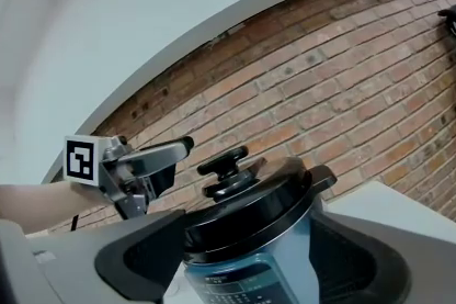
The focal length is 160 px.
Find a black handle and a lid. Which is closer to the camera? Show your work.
Black handle: pixel (223, 164), depth ≈ 25.8 cm
Lid: pixel (252, 203), depth ≈ 16.1 cm
Compare the depths: 16.1 < 25.8
Closer: lid
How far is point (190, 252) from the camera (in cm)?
16.1
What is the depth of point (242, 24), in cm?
54.9
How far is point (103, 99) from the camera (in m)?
0.527
